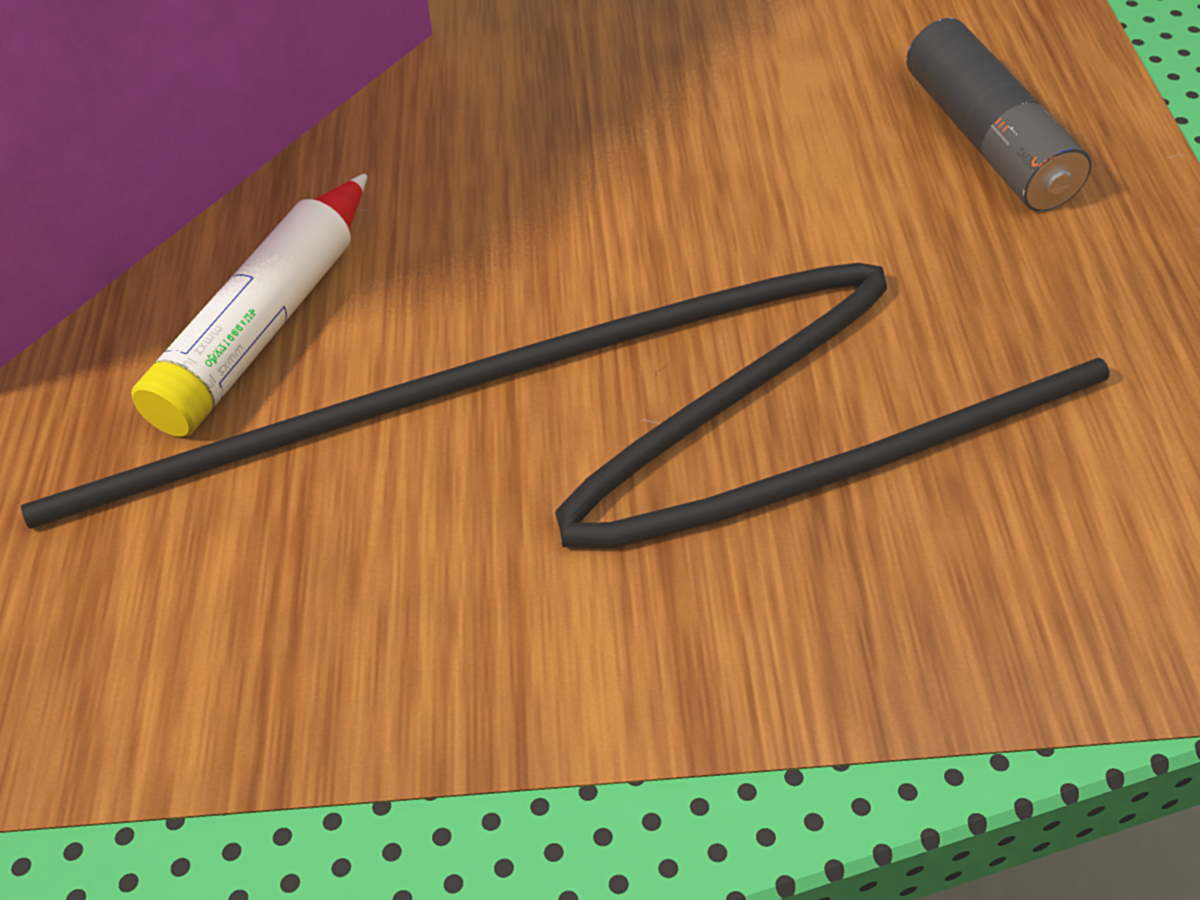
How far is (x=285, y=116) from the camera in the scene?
411mm

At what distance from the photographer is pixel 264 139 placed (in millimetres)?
408

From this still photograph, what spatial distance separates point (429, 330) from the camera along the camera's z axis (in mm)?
362

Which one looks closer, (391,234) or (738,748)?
(738,748)

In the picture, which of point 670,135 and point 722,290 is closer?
point 722,290

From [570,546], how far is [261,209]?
158 millimetres

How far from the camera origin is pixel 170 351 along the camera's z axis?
1.104 feet

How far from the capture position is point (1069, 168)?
14.67 inches

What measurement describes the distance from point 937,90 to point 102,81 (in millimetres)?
236

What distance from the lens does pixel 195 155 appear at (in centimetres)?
38.7

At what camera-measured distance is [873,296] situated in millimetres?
357

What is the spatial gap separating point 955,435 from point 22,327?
0.799 feet

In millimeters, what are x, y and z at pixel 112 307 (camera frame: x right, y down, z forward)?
(-134, -39, 373)

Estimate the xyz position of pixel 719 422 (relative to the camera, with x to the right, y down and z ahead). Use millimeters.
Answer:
(30, -7, 337)

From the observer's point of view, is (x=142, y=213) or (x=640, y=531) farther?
(x=142, y=213)

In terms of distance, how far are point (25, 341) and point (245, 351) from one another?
66 mm

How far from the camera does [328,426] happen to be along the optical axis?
0.336 meters
